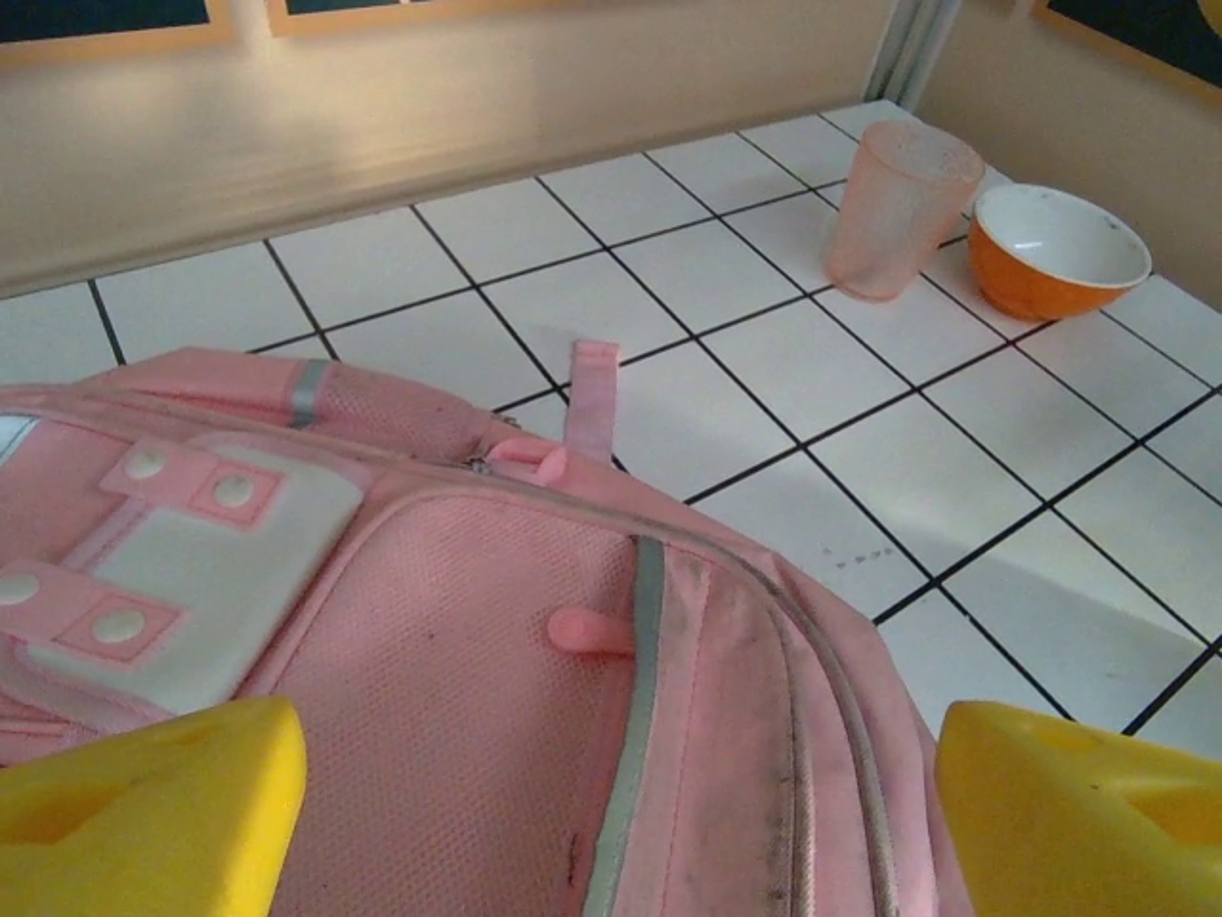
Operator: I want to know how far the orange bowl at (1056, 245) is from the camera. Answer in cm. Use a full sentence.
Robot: The orange bowl at (1056, 245) appears at a camera distance of 54.1 centimetres.
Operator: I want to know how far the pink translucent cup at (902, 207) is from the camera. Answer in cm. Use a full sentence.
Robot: The pink translucent cup at (902, 207) appears at a camera distance of 45.8 centimetres.
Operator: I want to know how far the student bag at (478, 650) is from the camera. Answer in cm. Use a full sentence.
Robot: The student bag at (478, 650) appears at a camera distance of 21.8 centimetres.
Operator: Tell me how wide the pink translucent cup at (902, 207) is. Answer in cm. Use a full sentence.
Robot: Measured across, the pink translucent cup at (902, 207) comes to 7.3 centimetres.
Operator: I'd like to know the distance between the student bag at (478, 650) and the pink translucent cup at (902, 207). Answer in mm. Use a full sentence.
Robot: Taking depth into account, the student bag at (478, 650) and the pink translucent cup at (902, 207) are 386 millimetres apart.
